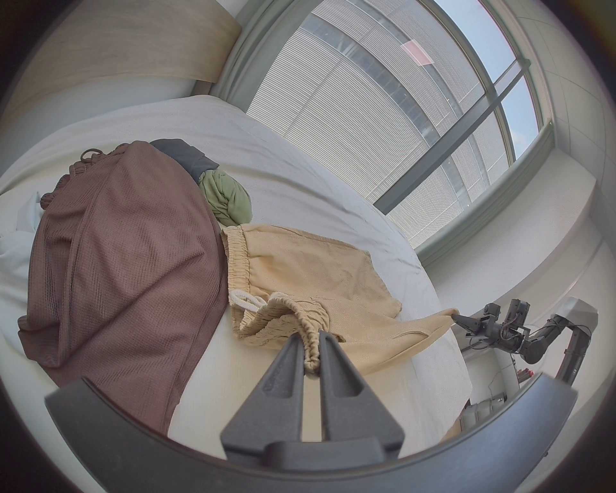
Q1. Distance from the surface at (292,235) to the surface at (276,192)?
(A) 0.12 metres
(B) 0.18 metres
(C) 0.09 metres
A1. B

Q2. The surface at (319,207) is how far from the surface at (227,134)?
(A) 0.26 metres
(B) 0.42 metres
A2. B

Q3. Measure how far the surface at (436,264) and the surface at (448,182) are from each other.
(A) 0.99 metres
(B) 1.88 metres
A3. A

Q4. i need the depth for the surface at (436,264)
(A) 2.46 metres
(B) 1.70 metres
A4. B

